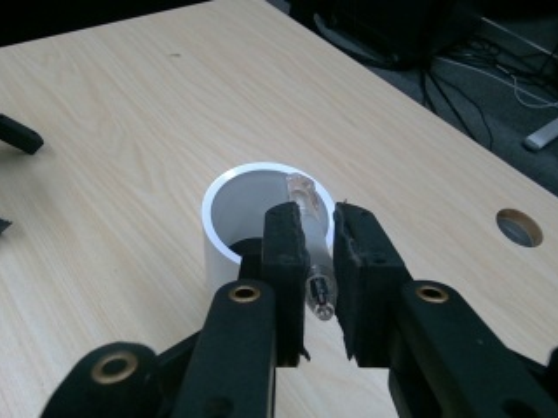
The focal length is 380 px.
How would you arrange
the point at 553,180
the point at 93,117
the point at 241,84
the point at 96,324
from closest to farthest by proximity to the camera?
the point at 96,324 → the point at 93,117 → the point at 241,84 → the point at 553,180

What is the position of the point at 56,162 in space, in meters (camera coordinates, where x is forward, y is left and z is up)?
(0.361, 0.212, 0.044)

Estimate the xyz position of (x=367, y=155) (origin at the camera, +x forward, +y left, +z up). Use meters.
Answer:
(0.429, -0.100, 0.060)

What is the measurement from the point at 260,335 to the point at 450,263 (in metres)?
0.337

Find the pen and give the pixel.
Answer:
(306,199)

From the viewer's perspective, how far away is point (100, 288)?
0.292 m

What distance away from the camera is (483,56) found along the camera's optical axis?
2017 millimetres

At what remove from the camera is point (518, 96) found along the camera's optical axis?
1830 millimetres

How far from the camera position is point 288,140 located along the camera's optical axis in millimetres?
426

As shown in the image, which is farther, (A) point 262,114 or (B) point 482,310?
(A) point 262,114

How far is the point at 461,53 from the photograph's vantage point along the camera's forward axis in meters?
2.009

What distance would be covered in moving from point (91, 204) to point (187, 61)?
0.816ft

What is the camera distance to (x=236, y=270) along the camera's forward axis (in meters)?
0.221

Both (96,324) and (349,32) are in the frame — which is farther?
(349,32)

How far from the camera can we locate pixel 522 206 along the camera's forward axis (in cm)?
41.5

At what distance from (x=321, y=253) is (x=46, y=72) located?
47.7cm

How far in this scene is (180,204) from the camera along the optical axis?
35.0 cm

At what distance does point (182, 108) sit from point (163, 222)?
0.525 ft
